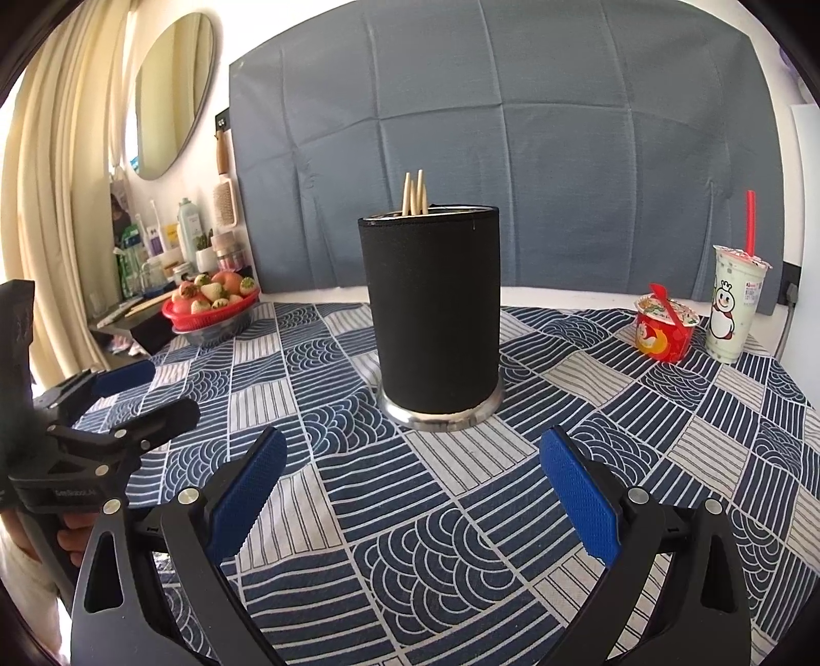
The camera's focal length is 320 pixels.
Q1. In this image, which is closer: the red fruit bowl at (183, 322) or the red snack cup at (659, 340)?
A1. the red snack cup

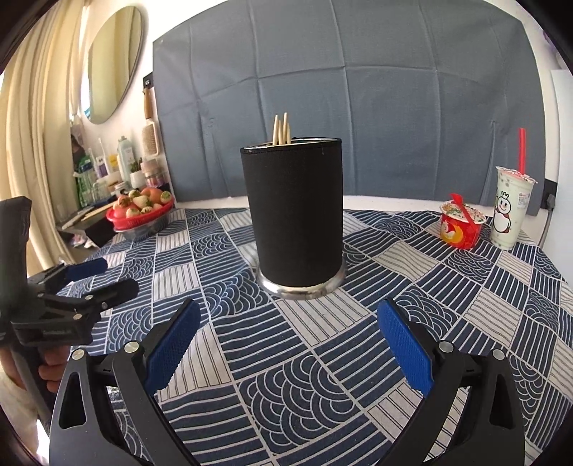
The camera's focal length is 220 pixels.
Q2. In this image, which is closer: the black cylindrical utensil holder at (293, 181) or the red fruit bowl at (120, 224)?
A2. the black cylindrical utensil holder

